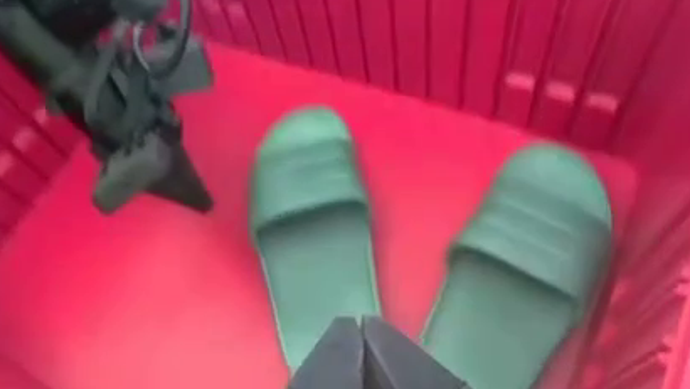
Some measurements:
How far away does the spot at (488, 310) sit from the point where this was shot? Reply in plain English.
Answer:
That's 40.3 cm.
How far away does the spot at (418, 15) sit from the point where this was shot? Reply in plain English.
Answer:
That's 45.9 cm.
How far away does the spot at (275, 143) sit from the point where this was shot? Reply in plain English.
Answer:
That's 49.9 cm.
How far away does the spot at (84, 300) sit from the point where this was shot? Reply in plain English.
Answer:
That's 47.5 cm.
